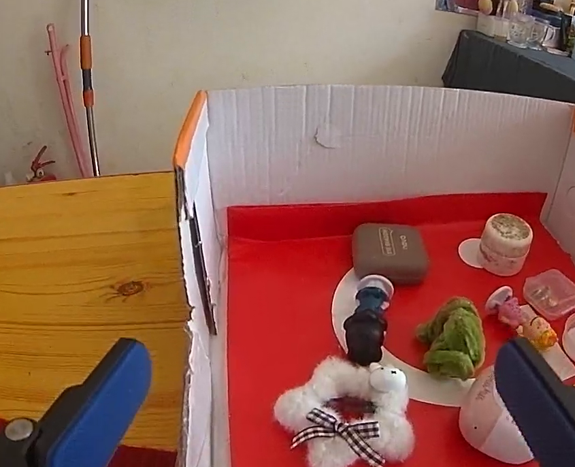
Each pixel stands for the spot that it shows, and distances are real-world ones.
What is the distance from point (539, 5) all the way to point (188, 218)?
1.385 meters

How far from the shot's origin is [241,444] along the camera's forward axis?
166mm

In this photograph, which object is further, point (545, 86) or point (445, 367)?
point (545, 86)

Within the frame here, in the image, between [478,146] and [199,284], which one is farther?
[478,146]

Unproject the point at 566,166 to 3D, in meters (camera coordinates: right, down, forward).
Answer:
(0.221, -0.053, 0.276)

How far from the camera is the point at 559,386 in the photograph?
0.074m

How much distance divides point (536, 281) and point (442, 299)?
66 mm

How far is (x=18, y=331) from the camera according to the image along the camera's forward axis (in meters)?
0.225

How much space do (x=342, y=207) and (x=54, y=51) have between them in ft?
3.867

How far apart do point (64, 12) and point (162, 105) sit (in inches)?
17.54

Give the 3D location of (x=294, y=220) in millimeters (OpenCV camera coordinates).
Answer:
(5, -9, 286)

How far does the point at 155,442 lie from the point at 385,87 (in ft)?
0.792

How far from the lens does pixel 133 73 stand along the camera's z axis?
1145mm

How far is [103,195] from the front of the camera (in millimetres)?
361

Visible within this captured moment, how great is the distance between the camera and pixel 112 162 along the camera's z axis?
4.292 ft

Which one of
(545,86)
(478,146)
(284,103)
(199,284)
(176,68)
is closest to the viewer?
(199,284)

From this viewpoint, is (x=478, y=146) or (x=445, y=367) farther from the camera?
(x=478, y=146)

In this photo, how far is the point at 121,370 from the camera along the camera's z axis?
0.093 m

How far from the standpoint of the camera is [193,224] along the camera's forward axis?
0.612 feet

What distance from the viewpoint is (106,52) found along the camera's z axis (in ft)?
3.581

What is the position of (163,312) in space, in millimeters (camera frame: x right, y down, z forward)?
(-76, 48, 246)

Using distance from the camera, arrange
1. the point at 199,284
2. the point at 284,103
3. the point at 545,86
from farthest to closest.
the point at 545,86, the point at 284,103, the point at 199,284

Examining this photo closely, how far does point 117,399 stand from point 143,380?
0.048ft
